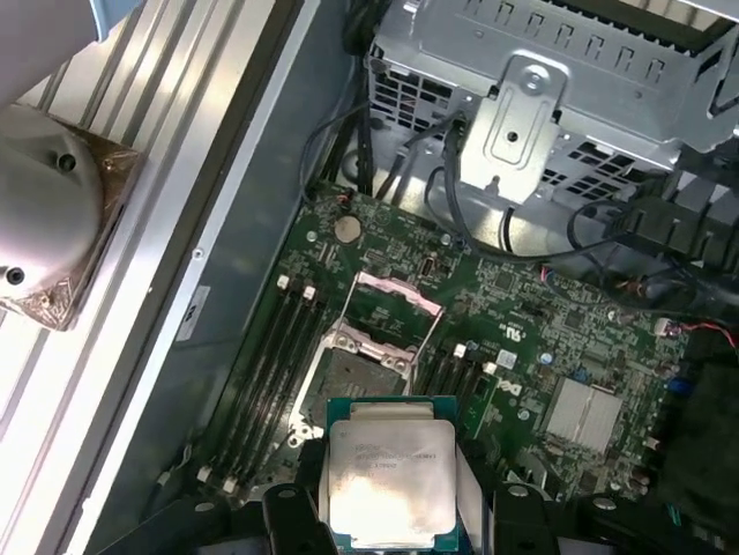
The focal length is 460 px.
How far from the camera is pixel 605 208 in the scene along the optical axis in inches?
13.93

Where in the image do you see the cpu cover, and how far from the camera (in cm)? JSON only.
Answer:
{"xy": [416, 297], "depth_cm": 33.9}

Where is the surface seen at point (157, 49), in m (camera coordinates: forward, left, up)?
(0.385, 0.177, 0.198)

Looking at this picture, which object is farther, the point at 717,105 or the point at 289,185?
the point at 289,185

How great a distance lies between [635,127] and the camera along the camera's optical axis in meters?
0.27

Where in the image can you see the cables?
(452, 185)

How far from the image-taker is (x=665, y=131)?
26.3cm

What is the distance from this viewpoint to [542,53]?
268 mm

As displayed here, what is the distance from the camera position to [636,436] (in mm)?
331

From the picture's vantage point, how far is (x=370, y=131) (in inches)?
14.04

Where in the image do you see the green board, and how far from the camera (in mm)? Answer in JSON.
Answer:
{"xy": [520, 334], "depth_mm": 338}

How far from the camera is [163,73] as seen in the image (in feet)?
1.26

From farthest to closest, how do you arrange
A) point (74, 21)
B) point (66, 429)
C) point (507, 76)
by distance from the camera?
point (66, 429), point (507, 76), point (74, 21)

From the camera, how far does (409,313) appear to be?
34.1 centimetres

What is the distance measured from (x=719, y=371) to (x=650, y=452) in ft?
0.26

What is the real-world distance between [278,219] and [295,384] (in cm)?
12.1

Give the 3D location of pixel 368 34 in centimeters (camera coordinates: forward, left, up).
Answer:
(28.1, -0.1, 15.3)

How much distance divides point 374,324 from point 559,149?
0.566 ft

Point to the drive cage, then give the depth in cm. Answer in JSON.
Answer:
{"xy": [543, 104], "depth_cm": 26.7}

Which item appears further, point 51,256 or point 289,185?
point 51,256

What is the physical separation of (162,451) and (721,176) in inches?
14.46
